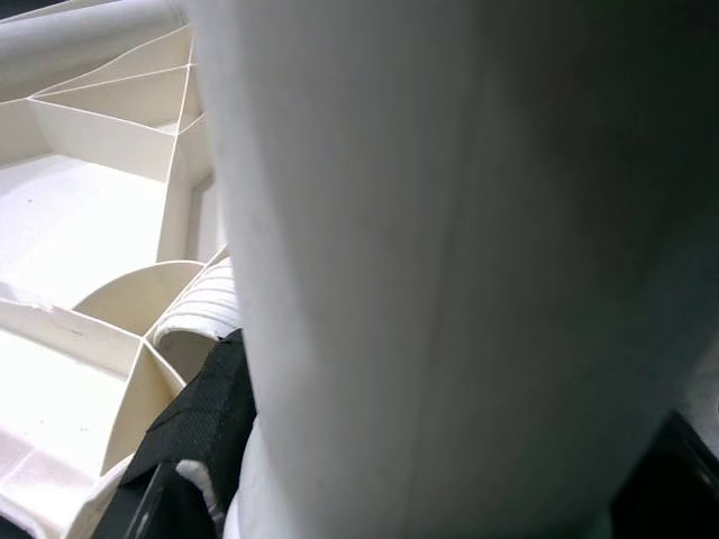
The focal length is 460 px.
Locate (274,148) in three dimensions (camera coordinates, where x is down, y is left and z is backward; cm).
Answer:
(-1.2, 1.0, -4.7)

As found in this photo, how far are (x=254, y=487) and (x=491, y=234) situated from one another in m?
0.048

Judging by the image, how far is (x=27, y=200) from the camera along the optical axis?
0.748 feet

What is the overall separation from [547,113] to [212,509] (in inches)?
2.51

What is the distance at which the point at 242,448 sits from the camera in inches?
2.64

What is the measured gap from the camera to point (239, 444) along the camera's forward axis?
0.218 feet

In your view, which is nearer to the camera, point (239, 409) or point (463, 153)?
point (463, 153)

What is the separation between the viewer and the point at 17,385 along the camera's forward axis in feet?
0.459

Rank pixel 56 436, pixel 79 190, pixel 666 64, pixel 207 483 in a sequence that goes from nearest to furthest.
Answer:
pixel 666 64 → pixel 207 483 → pixel 56 436 → pixel 79 190

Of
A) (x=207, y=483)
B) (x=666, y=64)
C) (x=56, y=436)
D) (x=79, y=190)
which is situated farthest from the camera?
(x=79, y=190)

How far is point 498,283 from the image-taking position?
44 millimetres

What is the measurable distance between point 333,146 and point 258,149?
0.035 feet

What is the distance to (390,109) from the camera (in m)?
0.040

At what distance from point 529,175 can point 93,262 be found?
20.8 cm

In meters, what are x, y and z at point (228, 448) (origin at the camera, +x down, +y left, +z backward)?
(0.025, 0.020, -0.064)

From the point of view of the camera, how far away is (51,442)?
127 mm

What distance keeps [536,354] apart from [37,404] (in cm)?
14.9

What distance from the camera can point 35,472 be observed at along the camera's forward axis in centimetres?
12.0

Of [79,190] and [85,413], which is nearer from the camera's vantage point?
[85,413]

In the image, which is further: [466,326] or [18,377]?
[18,377]

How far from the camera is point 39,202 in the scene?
0.746 ft

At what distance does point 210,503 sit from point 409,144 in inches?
2.16

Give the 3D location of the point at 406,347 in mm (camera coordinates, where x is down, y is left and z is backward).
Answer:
(8, -4, -48)
